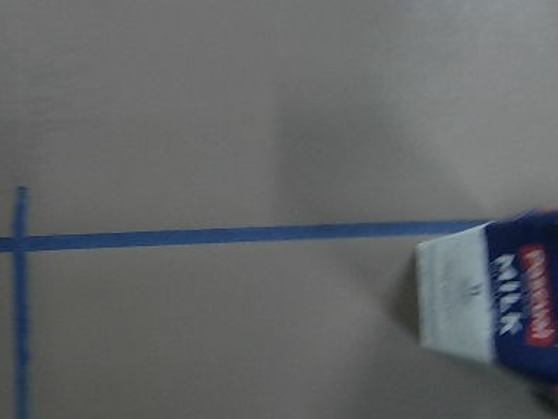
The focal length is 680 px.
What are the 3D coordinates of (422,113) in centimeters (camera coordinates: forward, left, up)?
(48.0, -10.1, 6.8)

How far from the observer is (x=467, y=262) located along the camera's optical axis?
39.0 cm

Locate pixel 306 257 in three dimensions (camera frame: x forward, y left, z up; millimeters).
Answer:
(459, -19, -32)

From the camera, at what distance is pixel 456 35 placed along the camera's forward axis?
1.608ft

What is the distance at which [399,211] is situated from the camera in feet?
1.54

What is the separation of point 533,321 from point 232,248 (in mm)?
201

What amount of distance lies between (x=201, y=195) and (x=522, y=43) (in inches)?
10.11

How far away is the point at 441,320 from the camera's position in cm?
42.9

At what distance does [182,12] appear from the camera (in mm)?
471

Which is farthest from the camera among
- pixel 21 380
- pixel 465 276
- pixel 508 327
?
pixel 21 380

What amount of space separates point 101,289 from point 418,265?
21.2 cm

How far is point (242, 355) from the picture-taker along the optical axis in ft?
1.46

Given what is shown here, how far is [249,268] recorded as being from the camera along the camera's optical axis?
454 millimetres

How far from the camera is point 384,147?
47.4 centimetres

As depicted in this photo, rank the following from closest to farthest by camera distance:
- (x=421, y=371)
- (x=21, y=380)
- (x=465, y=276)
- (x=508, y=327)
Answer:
(x=508, y=327) → (x=465, y=276) → (x=21, y=380) → (x=421, y=371)

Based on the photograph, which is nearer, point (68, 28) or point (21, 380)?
point (21, 380)

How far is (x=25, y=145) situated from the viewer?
1.470ft

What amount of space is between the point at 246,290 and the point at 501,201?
189 mm

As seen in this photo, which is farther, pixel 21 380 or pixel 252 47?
pixel 252 47

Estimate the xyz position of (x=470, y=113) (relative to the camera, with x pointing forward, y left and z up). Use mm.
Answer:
(484, -136, 68)

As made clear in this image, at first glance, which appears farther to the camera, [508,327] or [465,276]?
[465,276]

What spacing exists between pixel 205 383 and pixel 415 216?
7.10 inches

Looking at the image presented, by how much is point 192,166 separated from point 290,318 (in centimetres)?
12.1
